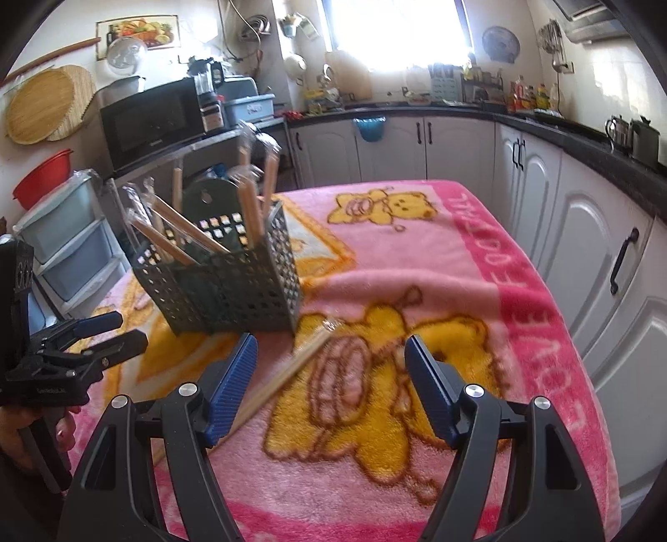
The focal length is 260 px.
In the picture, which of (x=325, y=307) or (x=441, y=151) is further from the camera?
(x=441, y=151)

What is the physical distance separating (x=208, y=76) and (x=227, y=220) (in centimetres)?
117.2

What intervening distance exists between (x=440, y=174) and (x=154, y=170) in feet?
5.183

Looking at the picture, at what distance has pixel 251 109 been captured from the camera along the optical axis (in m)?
1.190

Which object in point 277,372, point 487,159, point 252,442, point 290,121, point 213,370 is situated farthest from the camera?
point 290,121

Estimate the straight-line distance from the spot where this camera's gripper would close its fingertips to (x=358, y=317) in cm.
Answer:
14.3

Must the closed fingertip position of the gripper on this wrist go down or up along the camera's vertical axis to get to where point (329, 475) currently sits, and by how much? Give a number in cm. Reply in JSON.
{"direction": "down", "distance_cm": 11.0}

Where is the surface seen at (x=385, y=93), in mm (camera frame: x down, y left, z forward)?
(-1375, -417, 1560)

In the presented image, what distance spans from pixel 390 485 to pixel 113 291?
61.5 centimetres

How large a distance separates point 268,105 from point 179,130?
790 millimetres

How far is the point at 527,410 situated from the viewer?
6.0 cm

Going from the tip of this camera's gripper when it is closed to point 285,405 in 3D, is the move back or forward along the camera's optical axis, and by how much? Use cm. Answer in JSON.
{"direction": "forward", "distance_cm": 7.0}

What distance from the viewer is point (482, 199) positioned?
1289 mm

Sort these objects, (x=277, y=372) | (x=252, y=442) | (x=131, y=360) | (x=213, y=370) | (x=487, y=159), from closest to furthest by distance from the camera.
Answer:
(x=213, y=370) → (x=252, y=442) → (x=277, y=372) → (x=131, y=360) → (x=487, y=159)

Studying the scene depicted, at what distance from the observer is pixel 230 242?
0.829 ft

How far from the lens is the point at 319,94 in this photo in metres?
1.641

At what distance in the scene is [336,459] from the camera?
0.509 ft

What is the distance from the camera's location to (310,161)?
5.128 ft

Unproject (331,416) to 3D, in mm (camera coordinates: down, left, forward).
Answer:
(116, 0, 186)

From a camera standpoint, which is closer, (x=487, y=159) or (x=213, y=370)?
(x=213, y=370)

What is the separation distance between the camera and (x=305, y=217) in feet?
1.645

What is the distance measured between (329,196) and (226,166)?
1260mm

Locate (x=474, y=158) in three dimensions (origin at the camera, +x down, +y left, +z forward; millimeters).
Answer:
(-650, -800, 1162)

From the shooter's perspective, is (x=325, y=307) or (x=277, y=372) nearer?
(x=277, y=372)

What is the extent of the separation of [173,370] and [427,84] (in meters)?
2.066

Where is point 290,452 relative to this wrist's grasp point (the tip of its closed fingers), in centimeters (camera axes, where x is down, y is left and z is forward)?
(10.2, 3.2, 3.4)

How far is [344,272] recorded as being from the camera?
33.5 centimetres
